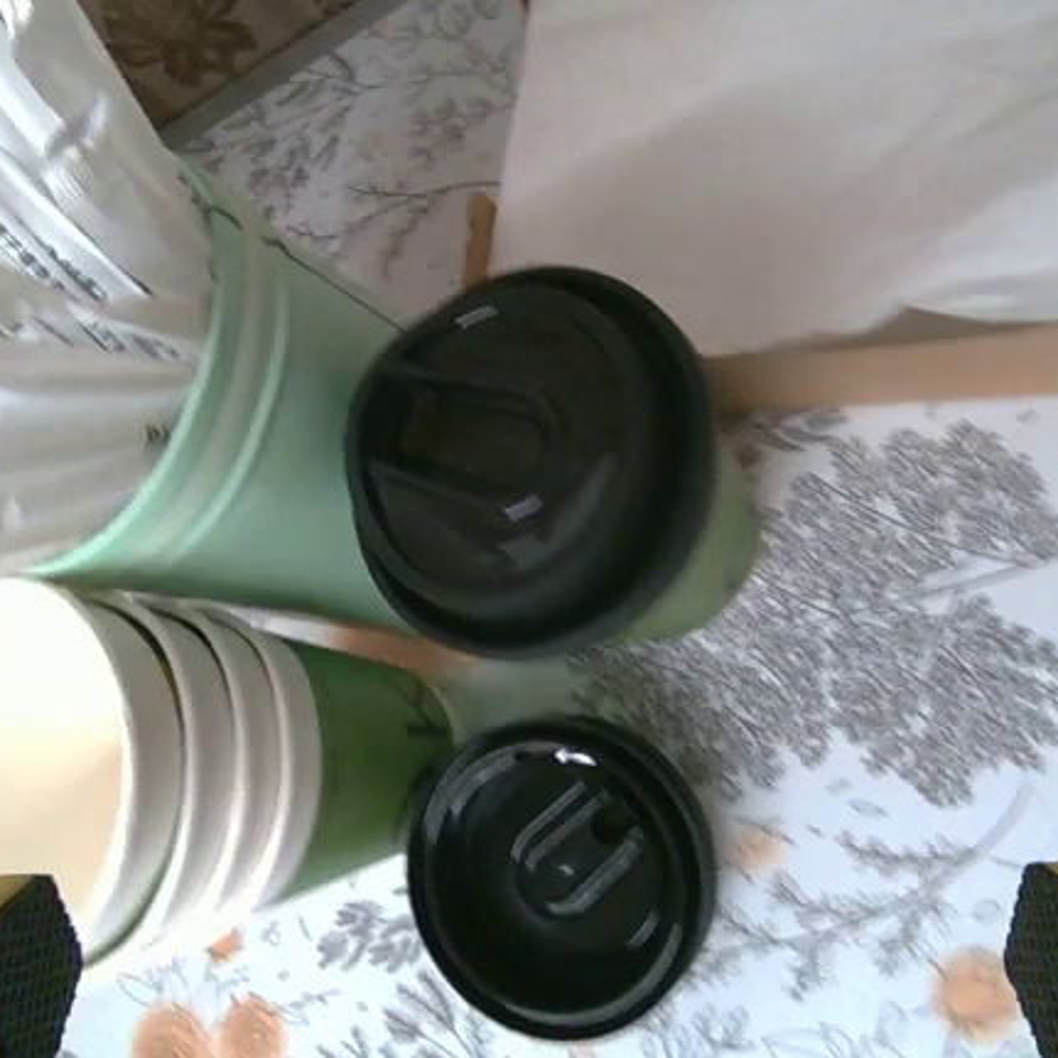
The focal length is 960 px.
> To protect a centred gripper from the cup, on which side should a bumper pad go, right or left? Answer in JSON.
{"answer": "left"}
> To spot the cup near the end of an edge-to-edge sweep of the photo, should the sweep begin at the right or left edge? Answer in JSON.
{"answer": "right"}
